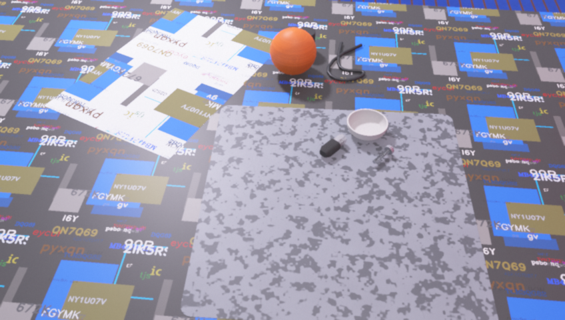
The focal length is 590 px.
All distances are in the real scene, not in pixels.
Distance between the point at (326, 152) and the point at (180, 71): 27.1 cm
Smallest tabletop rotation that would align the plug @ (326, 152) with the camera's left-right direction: 47°
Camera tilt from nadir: 45°
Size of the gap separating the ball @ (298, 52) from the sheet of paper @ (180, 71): 2.3 cm
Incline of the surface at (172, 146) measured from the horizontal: 0°
